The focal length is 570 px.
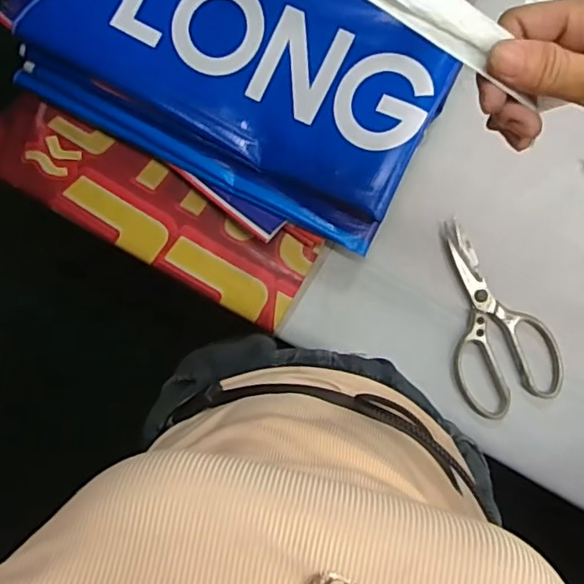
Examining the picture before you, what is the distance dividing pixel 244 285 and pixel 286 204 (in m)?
0.097

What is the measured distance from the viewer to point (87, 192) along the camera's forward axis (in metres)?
0.597

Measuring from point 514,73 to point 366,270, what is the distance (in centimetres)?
35.8

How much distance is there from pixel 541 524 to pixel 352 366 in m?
0.336

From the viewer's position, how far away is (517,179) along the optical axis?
0.591m

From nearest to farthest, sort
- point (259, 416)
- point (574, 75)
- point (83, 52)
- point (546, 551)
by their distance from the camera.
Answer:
point (574, 75) → point (259, 416) → point (83, 52) → point (546, 551)

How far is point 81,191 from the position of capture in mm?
597

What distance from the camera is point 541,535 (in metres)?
0.631

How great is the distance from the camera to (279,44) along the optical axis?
21.97 inches

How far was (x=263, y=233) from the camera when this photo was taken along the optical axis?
0.558 m

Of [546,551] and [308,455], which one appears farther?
[546,551]

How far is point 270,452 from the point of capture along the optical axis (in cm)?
32.9

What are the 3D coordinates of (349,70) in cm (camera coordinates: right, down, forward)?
(5.4, -20.9, 54.5)

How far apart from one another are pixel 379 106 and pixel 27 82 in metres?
0.349

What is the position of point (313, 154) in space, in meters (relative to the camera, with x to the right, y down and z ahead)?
(0.020, -0.131, 0.551)

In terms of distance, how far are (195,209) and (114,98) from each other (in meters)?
0.134

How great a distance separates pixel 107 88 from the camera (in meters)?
0.568

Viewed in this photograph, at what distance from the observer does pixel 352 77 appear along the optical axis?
0.544 metres

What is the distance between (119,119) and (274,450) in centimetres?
39.3

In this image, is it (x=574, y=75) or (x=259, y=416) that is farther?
(x=259, y=416)

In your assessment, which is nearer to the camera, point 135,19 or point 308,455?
point 308,455

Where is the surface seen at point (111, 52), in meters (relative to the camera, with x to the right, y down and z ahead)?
(-0.177, -0.234, 0.564)

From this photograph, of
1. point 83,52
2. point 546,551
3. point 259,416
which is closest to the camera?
point 259,416
